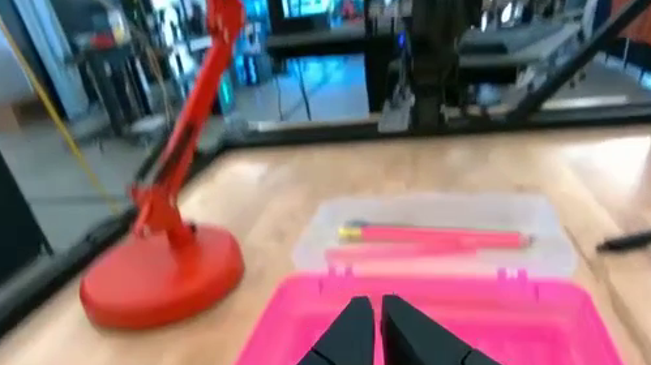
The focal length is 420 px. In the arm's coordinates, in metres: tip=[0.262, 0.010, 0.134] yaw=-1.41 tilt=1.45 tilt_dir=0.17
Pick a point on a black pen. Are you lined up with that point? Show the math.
Black pen: pixel (633, 241)
Going straight down, the gripper lands: below the picture
Offset right in the picture ≈ 0.238 m
Offset up in the picture ≈ 0.233 m
Picture right, in the arm's axes = (cos(yaw), sin(yaw)) = (cos(-1.41), sin(-1.41)) = (0.160, -0.987)
Picture up, in the arm's axes = (-sin(yaw), cos(yaw)) = (0.987, 0.160)
Move = offset right * picture right + offset up * picture up = 0.238 * (0.160, -0.987) + 0.233 * (0.987, 0.160) = (0.268, -0.198) m
New position = tip + move = (0.262, 0.010) + (0.268, -0.198) = (0.530, -0.188) m
Length of the move = sqrt(0.268^2 + (-0.198)^2) = 0.333 m
Lined up (within 0.02 m)? 0.333 >= 0.02, so no
